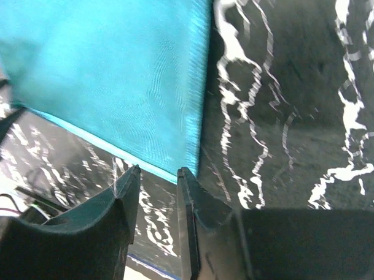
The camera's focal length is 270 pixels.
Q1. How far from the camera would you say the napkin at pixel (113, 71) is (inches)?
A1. 7.9 in

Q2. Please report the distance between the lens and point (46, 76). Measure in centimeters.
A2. 24.4 cm

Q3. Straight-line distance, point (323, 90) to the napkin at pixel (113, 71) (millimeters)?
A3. 142 mm

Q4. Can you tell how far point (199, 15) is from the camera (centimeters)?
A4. 14.2 cm

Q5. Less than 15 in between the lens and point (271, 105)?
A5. yes

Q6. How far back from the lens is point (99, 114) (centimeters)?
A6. 23.9 cm

